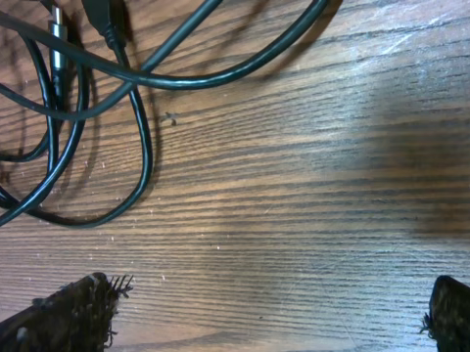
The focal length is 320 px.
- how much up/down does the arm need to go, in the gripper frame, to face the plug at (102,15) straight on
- up 3.1in
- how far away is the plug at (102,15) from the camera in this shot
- around 5.7in
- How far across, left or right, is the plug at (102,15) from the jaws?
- left 3.2in
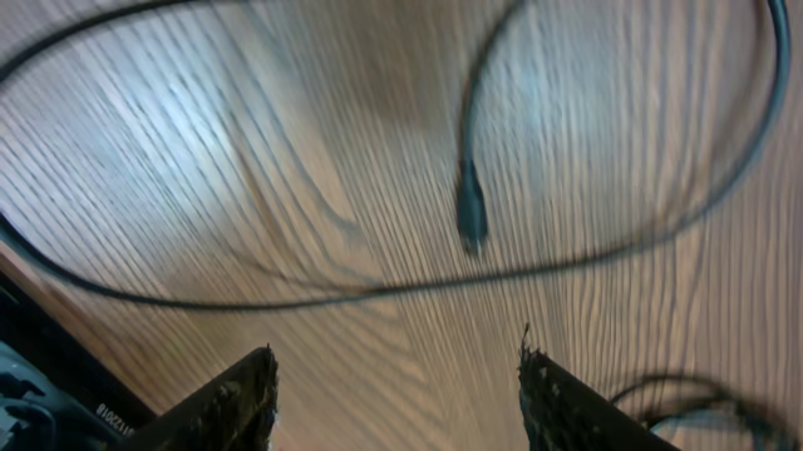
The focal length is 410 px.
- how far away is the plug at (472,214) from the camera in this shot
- around 7.8in
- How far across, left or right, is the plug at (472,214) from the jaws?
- right 1.3in
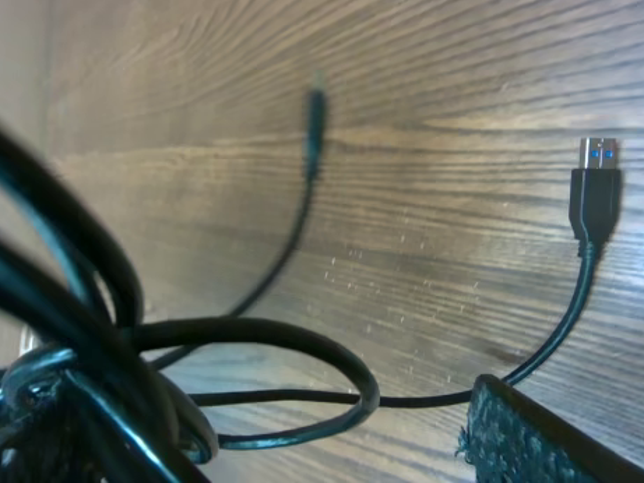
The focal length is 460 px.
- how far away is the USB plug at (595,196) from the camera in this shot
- around 7.3in
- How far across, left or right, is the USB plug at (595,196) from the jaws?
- right 4.8in
